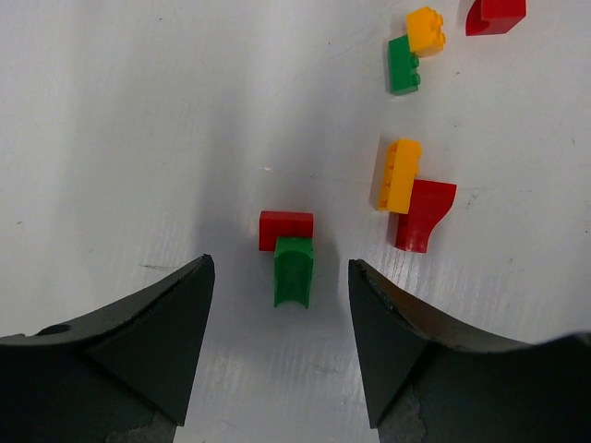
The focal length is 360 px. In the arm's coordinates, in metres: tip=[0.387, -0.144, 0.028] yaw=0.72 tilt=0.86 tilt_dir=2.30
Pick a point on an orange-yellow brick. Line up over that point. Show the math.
Orange-yellow brick: pixel (403, 157)
Spot straight below the gripper: (280, 265)
Error right in the picture ≈ 0.053 m
Error up in the picture ≈ 0.047 m
Picture right, in the arm's axes = (cos(yaw), sin(yaw)) = (cos(0.72), sin(0.72)) = (0.752, 0.659)
Picture up, in the arm's axes = (-sin(yaw), cos(yaw)) = (-0.659, 0.752)
Move = error right × picture right + error up × picture up = 0.053 × (0.752, 0.659) + 0.047 × (-0.659, 0.752) = (0.009, 0.070) m
Target = tip + move = (0.387, -0.144) + (0.009, 0.070) = (0.396, -0.074) m
Distance to move = √(0.009² + 0.070²) = 0.071 m
Already lined up (within 0.02 m)? 0.071 ≥ 0.02, so no
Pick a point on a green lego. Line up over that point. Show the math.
Green lego: pixel (294, 253)
Spot straight below the gripper: (280, 265)
Error right in the picture ≈ 0.006 m
Error up in the picture ≈ 0.005 m
Picture right, in the arm's axes = (cos(yaw), sin(yaw)) = (cos(0.72), sin(0.72)) = (0.752, 0.659)
Picture up, in the arm's axes = (-sin(yaw), cos(yaw)) = (-0.659, 0.752)
Move = error right × picture right + error up × picture up = 0.006 × (0.752, 0.659) + 0.005 × (-0.659, 0.752) = (0.001, 0.008) m
Target = tip + move = (0.387, -0.144) + (0.001, 0.008) = (0.388, -0.136) m
Distance to move = √(0.001² + 0.008²) = 0.008 m
Already lined up (within 0.02 m)? 0.008 < 0.02, so yes
